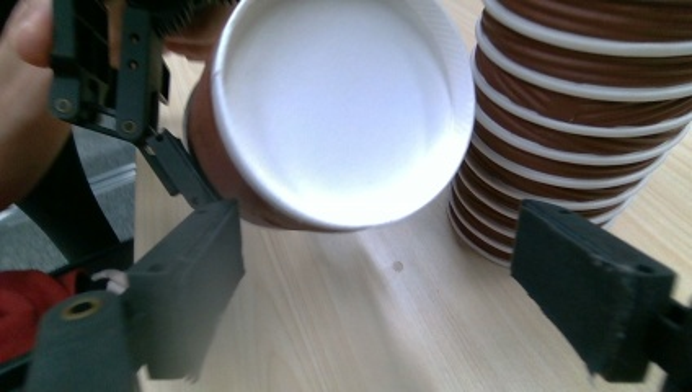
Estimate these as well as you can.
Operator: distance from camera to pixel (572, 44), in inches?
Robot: Pixel (572, 44) is at a depth of 4.2 inches.
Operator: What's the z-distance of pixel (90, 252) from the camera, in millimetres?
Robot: From where the picture was taken, pixel (90, 252) is about 423 millimetres away.
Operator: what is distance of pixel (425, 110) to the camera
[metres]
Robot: Along the camera's viewing axis, pixel (425, 110) is 0.075 metres out.
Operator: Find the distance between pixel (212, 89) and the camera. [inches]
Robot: Pixel (212, 89) sits 2.3 inches from the camera.
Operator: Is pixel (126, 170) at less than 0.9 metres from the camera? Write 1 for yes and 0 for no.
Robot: 0
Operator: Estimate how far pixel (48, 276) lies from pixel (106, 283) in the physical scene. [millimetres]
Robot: Measured point to point, pixel (106, 283) and pixel (48, 276) are 43 millimetres apart.
